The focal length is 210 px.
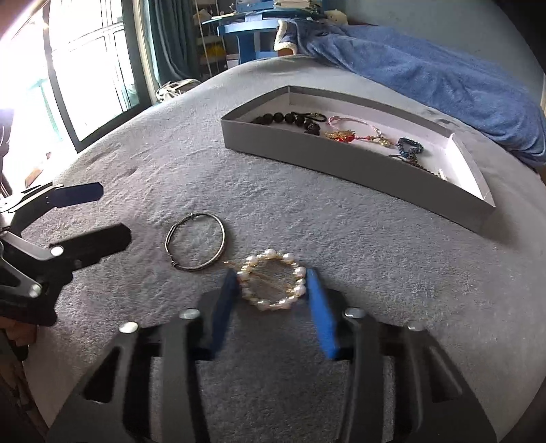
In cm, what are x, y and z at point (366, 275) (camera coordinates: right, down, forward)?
(6.1, 3.3, 12.1)

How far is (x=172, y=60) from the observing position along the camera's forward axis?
124.9 cm

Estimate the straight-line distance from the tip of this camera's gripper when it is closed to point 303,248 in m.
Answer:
0.030

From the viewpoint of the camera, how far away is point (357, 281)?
4.67 inches

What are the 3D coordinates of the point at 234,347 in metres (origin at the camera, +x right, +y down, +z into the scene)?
(-0.019, 0.065, 0.096)

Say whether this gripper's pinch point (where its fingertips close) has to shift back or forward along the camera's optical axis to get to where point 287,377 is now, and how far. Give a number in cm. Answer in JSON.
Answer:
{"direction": "back", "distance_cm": 4.5}

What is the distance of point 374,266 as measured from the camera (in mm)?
124

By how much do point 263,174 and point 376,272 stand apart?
0.127 m

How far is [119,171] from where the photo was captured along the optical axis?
0.211 m

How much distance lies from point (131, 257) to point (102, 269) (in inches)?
1.20

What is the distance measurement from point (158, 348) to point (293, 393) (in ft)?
0.219

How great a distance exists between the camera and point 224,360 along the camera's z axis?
91mm

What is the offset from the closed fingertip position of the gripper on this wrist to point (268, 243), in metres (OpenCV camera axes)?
(-0.002, -0.023, 0.011)

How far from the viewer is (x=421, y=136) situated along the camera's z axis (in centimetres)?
25.0

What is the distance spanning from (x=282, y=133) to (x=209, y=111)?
20.3 cm

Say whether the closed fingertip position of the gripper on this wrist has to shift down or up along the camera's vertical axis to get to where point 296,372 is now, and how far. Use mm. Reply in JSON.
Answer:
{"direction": "down", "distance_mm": 38}

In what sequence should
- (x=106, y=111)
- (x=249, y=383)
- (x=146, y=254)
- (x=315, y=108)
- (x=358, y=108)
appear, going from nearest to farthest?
(x=249, y=383)
(x=146, y=254)
(x=358, y=108)
(x=315, y=108)
(x=106, y=111)

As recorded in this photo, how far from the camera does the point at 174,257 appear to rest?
0.134 metres

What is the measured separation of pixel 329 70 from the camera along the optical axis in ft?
2.074

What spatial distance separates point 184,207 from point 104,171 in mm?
168

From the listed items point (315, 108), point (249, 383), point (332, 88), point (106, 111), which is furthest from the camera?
point (106, 111)

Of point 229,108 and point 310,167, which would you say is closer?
point 310,167

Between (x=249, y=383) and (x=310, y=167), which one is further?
(x=310, y=167)

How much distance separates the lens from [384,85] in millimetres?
609

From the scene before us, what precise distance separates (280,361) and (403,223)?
0.138 meters

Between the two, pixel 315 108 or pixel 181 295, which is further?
pixel 315 108

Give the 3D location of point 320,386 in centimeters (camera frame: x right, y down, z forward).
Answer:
(2.5, 8.2, 7.9)
